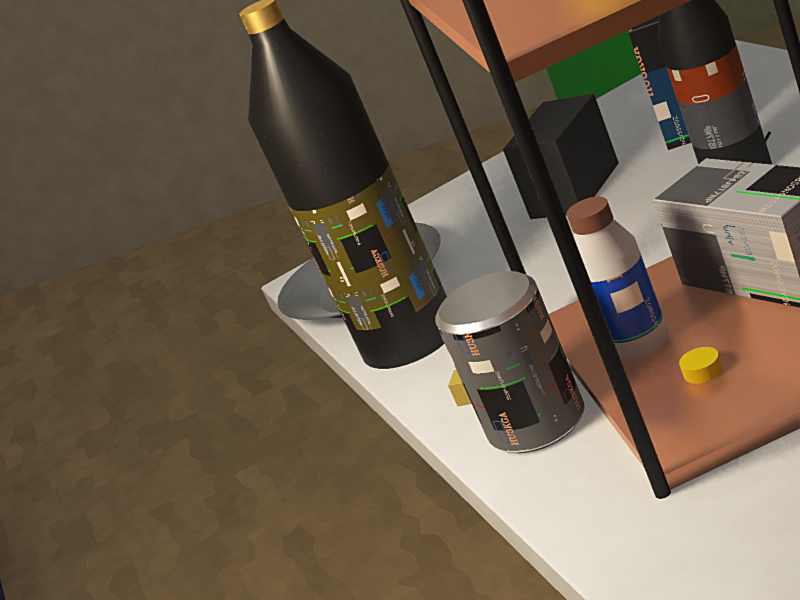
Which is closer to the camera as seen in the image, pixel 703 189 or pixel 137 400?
pixel 703 189

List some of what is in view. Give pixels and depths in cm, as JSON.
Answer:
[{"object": "bottle", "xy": [618, 279], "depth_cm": 96.3}]

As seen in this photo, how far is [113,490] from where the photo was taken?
9.733 feet

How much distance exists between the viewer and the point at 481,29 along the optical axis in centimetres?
72.8

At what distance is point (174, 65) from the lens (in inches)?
156.22

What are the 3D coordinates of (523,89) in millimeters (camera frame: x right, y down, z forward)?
(352, -599, 3930)

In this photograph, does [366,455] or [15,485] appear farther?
[15,485]

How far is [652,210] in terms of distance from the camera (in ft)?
3.974

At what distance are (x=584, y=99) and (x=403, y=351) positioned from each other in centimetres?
32.1

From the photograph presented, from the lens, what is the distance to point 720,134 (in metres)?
1.165

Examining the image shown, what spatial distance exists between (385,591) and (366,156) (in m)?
1.351

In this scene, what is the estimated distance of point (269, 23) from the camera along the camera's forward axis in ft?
3.426

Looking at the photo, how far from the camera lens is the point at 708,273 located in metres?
1.022

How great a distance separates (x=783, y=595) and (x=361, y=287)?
466 mm

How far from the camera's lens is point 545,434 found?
0.953 meters

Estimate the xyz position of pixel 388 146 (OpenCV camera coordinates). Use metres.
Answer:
(-0.034, -0.449, 4.042)

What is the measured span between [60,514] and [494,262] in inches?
77.47
